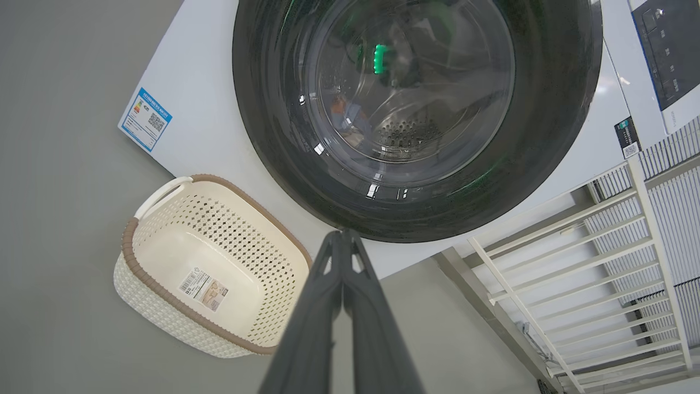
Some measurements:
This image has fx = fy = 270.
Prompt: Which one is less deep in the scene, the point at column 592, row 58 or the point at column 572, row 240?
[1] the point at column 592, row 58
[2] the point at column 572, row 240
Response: 1

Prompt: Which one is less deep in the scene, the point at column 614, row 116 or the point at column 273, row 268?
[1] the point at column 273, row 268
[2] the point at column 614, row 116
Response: 2

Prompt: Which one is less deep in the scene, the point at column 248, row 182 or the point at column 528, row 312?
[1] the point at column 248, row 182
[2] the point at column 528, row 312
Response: 1

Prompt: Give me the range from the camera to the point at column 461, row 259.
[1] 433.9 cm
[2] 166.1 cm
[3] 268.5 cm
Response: 2

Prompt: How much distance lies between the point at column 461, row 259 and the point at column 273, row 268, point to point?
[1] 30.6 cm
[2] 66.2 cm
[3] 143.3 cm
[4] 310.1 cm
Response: 3

